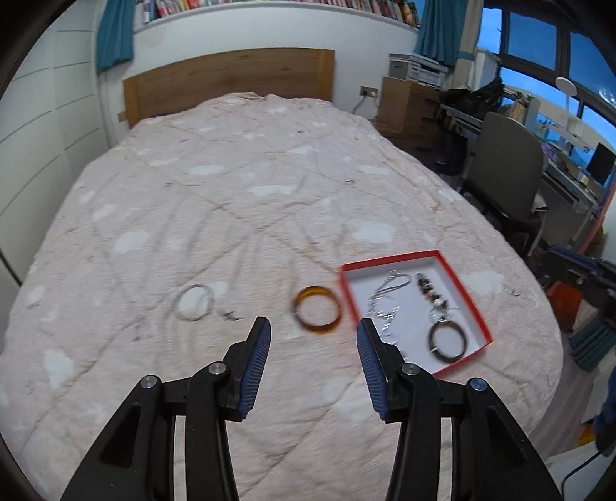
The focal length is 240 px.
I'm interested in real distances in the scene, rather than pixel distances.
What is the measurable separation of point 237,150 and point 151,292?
0.633 metres

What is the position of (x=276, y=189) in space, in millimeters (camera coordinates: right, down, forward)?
(-93, -185, 579)

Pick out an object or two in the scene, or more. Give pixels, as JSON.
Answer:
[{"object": "silver chain", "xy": [392, 285]}, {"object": "amber bangle", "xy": [316, 314]}, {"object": "dark beaded strand", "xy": [431, 292]}, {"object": "dark bangle", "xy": [446, 340]}, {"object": "thin silver hoop", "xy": [193, 303]}]

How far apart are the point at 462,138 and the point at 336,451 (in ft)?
6.337

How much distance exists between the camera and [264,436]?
224 mm

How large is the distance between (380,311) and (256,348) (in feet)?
0.974

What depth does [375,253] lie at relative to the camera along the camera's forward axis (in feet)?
1.434

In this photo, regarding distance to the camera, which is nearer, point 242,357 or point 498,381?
point 242,357

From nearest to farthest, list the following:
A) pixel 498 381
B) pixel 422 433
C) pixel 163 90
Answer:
pixel 422 433
pixel 498 381
pixel 163 90

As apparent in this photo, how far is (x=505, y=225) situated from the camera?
0.841 metres

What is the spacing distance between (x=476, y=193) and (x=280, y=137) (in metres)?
0.996

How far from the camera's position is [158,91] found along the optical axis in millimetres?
1060

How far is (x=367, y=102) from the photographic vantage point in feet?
5.282

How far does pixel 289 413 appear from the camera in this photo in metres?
0.245

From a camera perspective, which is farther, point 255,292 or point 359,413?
point 255,292

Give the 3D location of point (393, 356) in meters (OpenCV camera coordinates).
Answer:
(0.032, 0.037, 0.086)

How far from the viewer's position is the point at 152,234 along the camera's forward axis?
0.435 metres

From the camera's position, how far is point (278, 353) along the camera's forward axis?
29.8 centimetres
